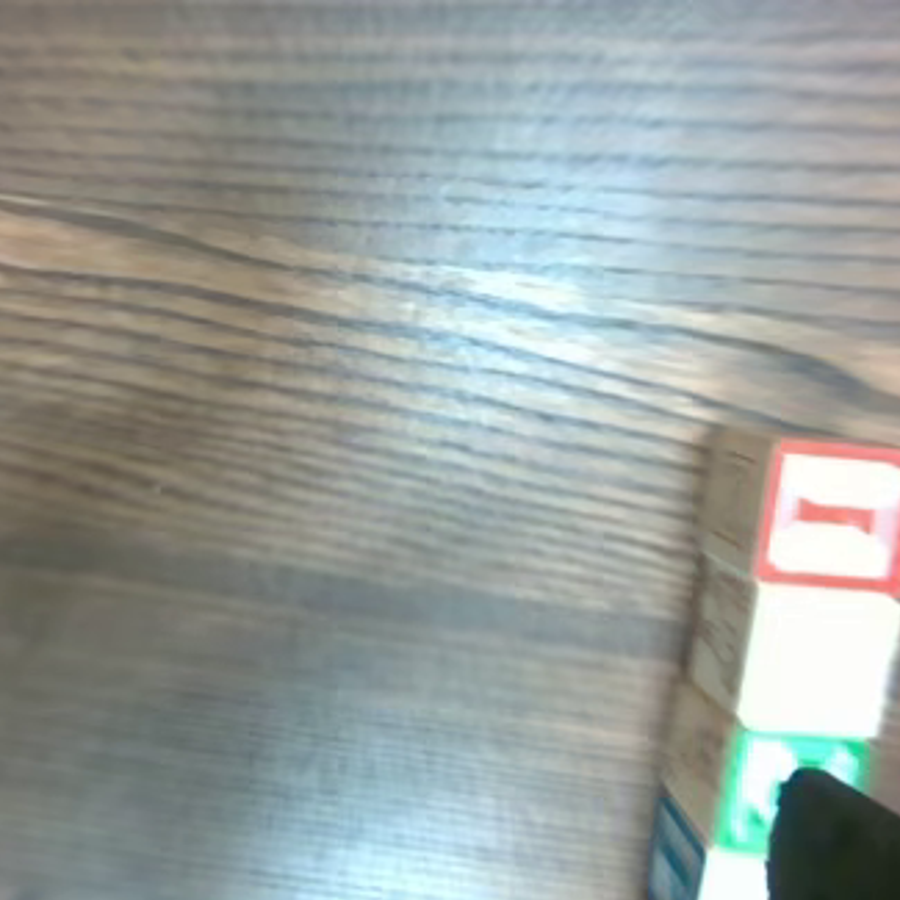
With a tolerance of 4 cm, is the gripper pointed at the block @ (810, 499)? no
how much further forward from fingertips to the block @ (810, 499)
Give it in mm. 90 mm more.
